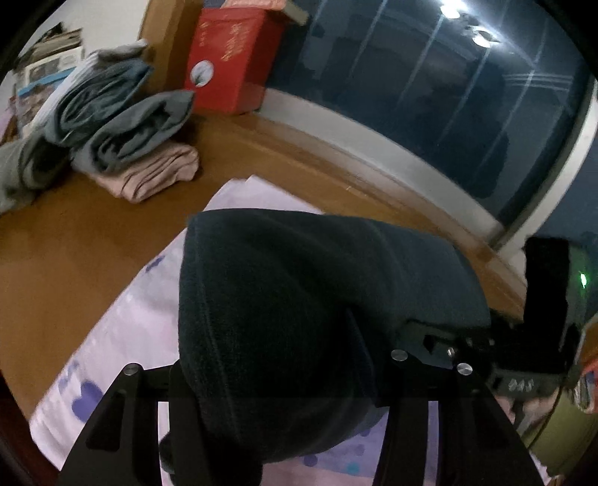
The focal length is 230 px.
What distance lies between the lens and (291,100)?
1.135 feet

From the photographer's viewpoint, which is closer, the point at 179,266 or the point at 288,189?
the point at 179,266

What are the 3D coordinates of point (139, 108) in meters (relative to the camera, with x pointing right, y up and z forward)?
(-0.181, 0.162, 0.178)

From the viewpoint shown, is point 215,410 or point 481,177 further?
point 481,177

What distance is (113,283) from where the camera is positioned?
0.17 m

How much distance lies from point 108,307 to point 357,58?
47.2 cm

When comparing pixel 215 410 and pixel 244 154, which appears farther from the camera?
pixel 244 154

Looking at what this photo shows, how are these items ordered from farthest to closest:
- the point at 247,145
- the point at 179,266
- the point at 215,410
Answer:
1. the point at 247,145
2. the point at 179,266
3. the point at 215,410

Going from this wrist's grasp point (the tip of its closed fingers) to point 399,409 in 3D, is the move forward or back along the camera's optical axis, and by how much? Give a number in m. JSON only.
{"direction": "back", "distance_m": 0.082}

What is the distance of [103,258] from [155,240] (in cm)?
6.6

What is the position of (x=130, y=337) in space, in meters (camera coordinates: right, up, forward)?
(-0.135, -0.071, 0.139)

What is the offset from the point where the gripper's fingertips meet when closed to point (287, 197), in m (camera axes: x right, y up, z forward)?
(-0.013, 0.101, 0.153)

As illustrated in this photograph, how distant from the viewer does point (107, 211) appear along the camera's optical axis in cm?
21.5

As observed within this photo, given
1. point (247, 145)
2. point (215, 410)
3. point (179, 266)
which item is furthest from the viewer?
point (247, 145)

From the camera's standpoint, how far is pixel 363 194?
264 mm

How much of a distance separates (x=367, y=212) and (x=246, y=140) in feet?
0.60

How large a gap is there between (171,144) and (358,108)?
29.8 centimetres

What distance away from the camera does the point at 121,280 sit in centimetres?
17.3

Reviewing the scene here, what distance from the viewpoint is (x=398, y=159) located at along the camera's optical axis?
0.34 m

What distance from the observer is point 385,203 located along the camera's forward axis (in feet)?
0.86

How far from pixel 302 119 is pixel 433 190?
26.4cm

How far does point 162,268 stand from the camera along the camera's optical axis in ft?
0.62

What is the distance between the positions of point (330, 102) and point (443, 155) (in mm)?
214

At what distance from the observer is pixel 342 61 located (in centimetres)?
28.1

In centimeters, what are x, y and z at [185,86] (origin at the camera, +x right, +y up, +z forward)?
(-18.8, 27.2, 27.6)

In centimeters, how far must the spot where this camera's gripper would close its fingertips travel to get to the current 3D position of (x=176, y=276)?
12.9

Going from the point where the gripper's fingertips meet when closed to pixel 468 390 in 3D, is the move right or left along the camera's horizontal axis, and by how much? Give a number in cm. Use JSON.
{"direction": "right", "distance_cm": 5.5}
